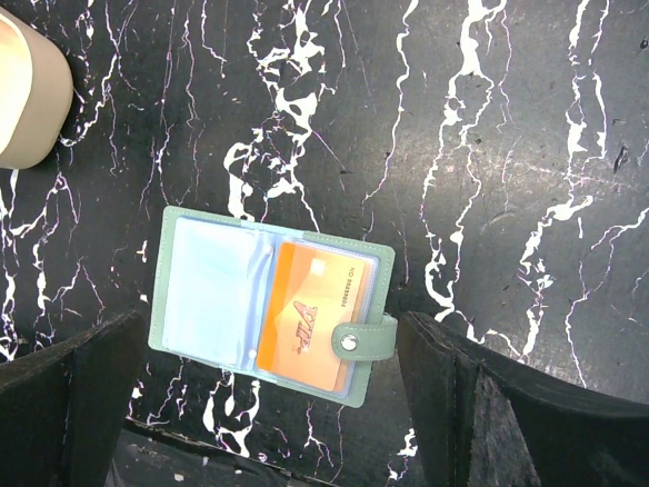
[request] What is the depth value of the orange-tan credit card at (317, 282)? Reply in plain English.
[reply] The orange-tan credit card at (317, 282) sits 10.7 inches from the camera.
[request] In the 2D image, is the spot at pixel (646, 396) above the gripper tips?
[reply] No.
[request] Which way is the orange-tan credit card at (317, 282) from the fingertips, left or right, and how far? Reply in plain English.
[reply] Measured sideways from the fingers, the position of the orange-tan credit card at (317, 282) is 0.9 inches to the right.
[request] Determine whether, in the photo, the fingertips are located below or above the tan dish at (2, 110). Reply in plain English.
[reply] In the photo, the fingertips are below the tan dish at (2, 110).
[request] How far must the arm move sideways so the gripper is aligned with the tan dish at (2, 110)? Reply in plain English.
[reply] The left/right gap between the gripper fingers and the tan dish at (2, 110) measures 8.4 inches to the left.
